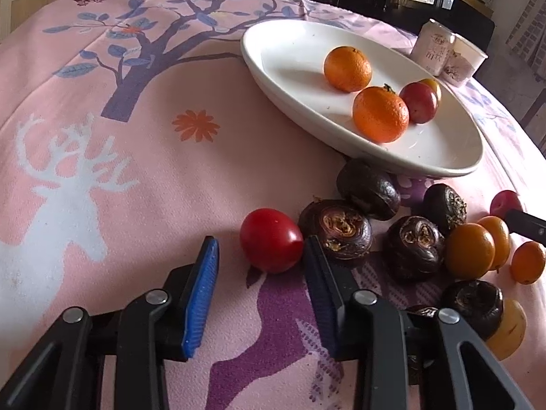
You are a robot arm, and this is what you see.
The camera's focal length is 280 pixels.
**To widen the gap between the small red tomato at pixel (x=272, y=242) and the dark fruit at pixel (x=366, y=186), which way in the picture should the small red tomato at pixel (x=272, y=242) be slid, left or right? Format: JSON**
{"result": "left"}

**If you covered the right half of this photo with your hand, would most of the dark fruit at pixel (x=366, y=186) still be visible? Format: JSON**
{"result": "no"}

